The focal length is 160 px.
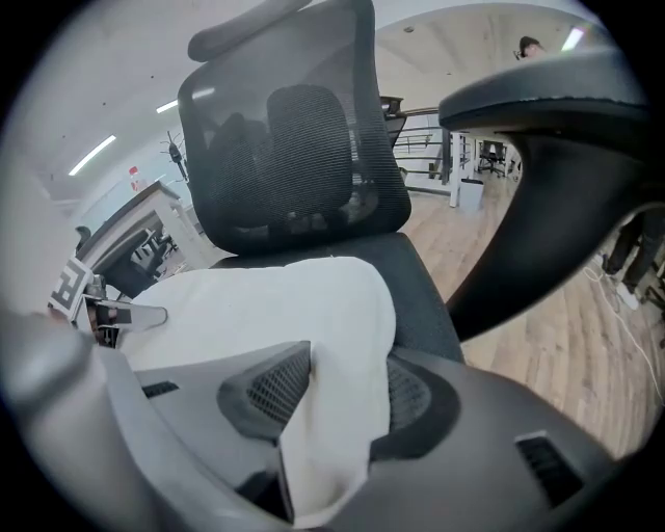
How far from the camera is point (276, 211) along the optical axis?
0.281 metres

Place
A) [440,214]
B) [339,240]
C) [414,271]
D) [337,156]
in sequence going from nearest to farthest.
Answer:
[414,271] → [337,156] → [339,240] → [440,214]

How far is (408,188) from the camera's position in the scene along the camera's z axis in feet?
5.669

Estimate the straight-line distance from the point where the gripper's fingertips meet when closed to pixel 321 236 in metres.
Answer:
0.225

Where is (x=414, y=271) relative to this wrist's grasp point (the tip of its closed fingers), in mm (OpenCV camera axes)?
(107, -47, 81)

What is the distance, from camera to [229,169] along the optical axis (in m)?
0.251

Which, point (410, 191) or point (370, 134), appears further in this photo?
point (410, 191)

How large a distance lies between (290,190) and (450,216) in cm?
134.3

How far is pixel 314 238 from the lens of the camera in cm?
30.5

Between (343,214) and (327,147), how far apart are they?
0.115 meters

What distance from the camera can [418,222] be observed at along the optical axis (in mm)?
1116

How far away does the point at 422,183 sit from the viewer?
66.41 inches

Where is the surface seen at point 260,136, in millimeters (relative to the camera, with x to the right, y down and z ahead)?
(-135, -234, 219)

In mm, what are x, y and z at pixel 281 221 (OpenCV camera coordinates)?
(-106, -88, 292)

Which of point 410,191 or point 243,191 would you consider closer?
point 243,191

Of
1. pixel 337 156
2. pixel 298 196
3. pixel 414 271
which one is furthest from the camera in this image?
pixel 298 196

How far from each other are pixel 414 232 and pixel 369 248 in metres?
0.942

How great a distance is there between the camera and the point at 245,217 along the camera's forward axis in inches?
11.67

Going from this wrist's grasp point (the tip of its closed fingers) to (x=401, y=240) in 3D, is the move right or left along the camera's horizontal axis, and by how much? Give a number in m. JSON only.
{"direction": "right", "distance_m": 0.121}

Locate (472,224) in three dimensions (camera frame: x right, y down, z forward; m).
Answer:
(1.017, -0.311, 0.929)

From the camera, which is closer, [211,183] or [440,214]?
[211,183]

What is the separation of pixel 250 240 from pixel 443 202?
172.4cm

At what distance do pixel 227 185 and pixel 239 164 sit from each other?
0.053 meters

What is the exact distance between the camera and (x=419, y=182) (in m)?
1.731

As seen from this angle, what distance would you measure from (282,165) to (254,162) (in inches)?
2.40

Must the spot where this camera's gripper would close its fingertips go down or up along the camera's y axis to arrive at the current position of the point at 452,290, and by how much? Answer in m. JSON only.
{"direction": "down", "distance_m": 0.053}

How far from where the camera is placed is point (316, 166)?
0.756 feet
